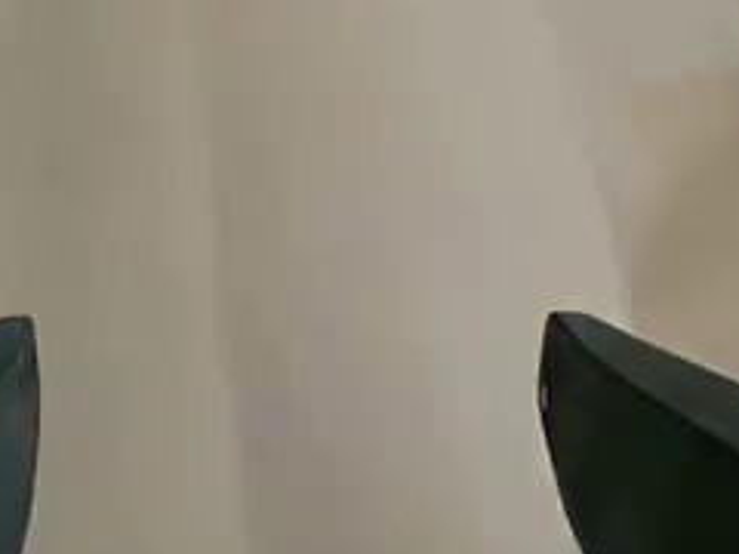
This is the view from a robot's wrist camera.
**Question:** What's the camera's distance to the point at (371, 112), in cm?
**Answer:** 25.8

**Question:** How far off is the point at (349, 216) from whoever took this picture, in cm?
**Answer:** 25.0

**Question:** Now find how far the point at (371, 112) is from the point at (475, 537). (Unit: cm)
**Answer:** 10.5

